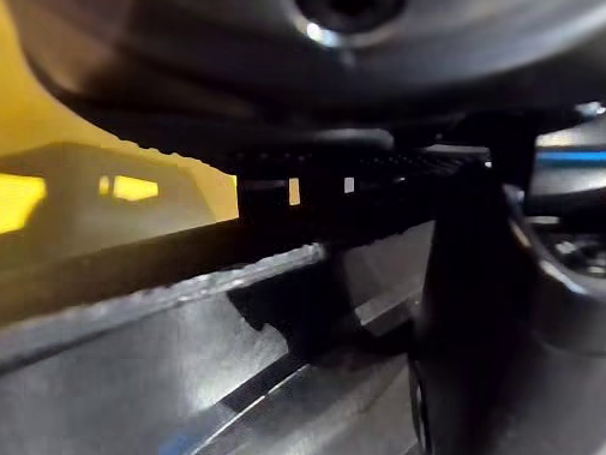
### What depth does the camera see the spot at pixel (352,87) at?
4.8 cm.

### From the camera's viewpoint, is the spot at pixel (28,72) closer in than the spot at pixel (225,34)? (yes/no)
No.

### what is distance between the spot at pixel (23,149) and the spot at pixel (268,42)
13.7 cm.

